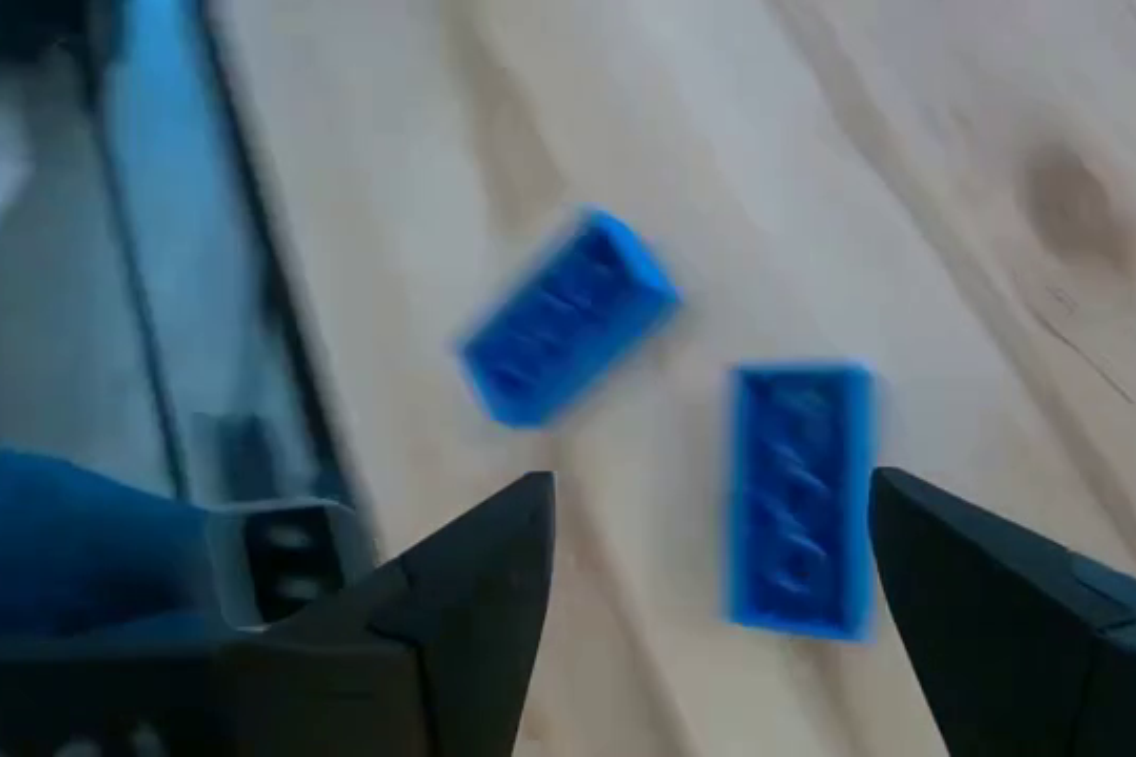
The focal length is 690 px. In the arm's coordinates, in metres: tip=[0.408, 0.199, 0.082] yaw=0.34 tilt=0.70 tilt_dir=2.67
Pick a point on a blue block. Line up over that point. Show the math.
Blue block: at (802, 402)
Where the gripper would land: (830, 487)
Gap right in the image ≈ -0.007 m
Gap up in the image ≈ 0.020 m
Image right, in the arm's axes = (cos(yaw), sin(yaw)) = (cos(0.34), sin(0.34)) = (0.943, 0.333)
Image up, in the arm's axes = (-sin(yaw), cos(yaw)) = (-0.333, 0.943)
Move = gap right * image right + gap up * image up = -0.007 * (0.943, 0.333) + 0.020 * (-0.333, 0.943) = (-0.013, 0.017) m
New position = tip + move = (0.408, 0.199) + (-0.013, 0.017) = (0.395, 0.216) m
Distance to move = sqrt((-0.013)^2 + 0.017^2) = 0.021 m
Lined up already (within 0.02 m)? 0.021 >= 0.02, so no
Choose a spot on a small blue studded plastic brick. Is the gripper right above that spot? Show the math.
Small blue studded plastic brick: at (596, 297)
Where the gripper would land: (830, 487)
Gap right in the image ≈ -0.064 m
Gap up in the image ≈ 0.053 m
Image right, in the arm's axes = (cos(yaw), sin(yaw)) = (cos(0.34), sin(0.34)) = (0.943, 0.333)
Image up, in the arm's axes = (-sin(yaw), cos(yaw)) = (-0.333, 0.943)
Move = gap right * image right + gap up * image up = -0.064 * (0.943, 0.333) + 0.053 * (-0.333, 0.943) = (-0.078, 0.029) m
New position = tip + move = (0.408, 0.199) + (-0.078, 0.029) = (0.330, 0.228) m
Distance to move = sqrt((-0.078)^2 + 0.029^2) = 0.083 m
Lined up (within 0.02 m)? 0.083 >= 0.02, so no
